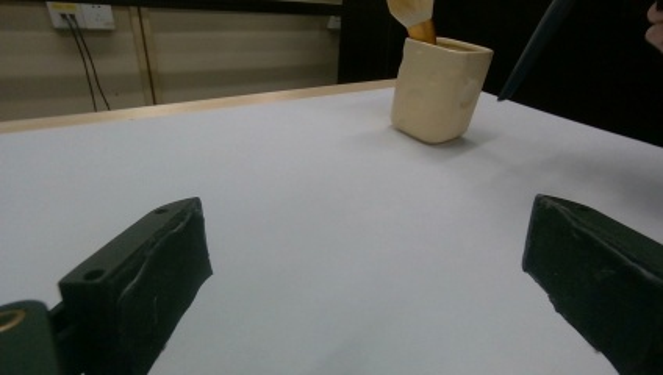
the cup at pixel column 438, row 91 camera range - 37.1 cm.
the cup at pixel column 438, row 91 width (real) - 9.7 cm.
